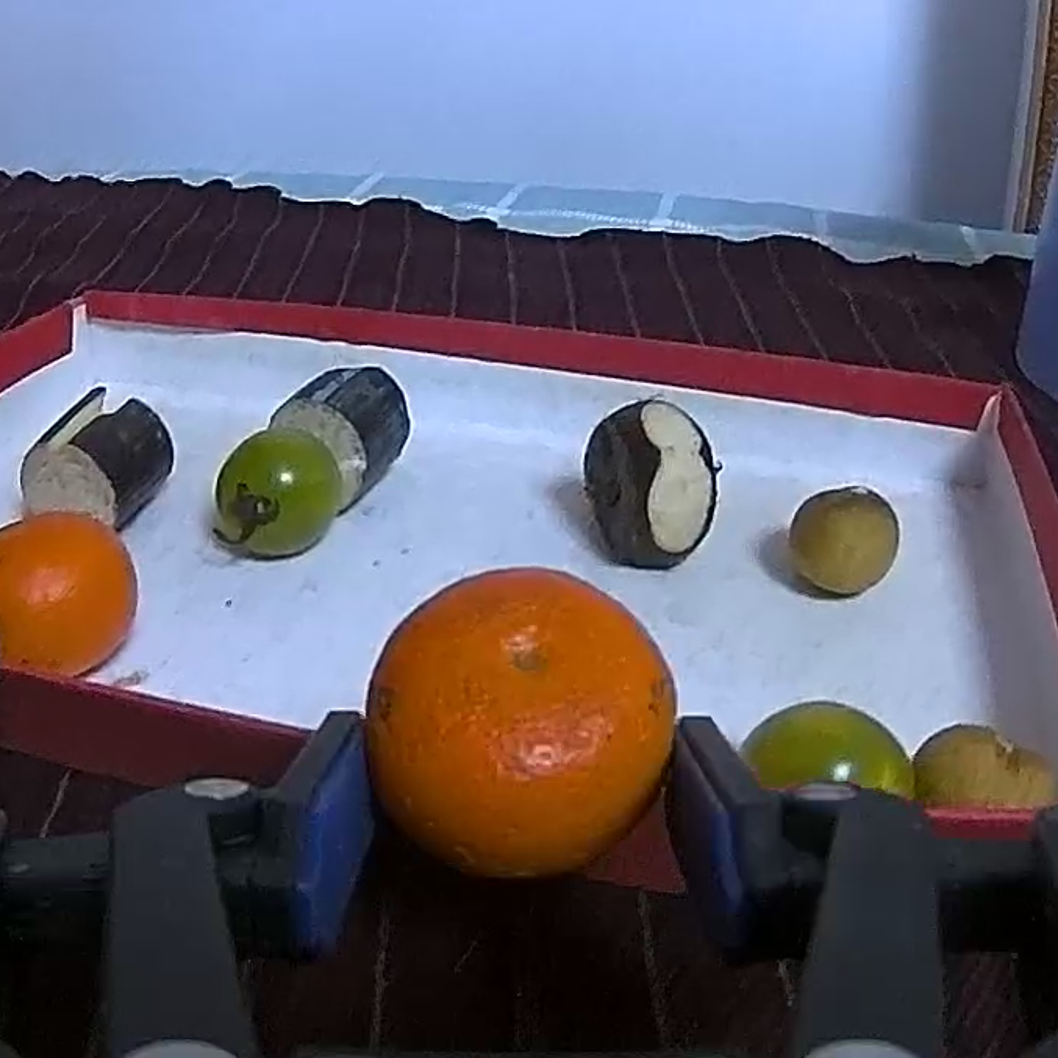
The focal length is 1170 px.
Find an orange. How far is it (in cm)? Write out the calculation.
Pixel: (522, 700)
Edge pixels: (366, 722), (674, 722)
Size in pixels = 674 − 366 = 308 px
True size ≈ 3.6 cm
Depth = focal length × true size ÷ size in pixels = 1170 × 3.6 ÷ 308 = 13.7 cm
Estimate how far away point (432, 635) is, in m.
0.135
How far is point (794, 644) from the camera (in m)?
0.273
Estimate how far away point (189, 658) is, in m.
0.265
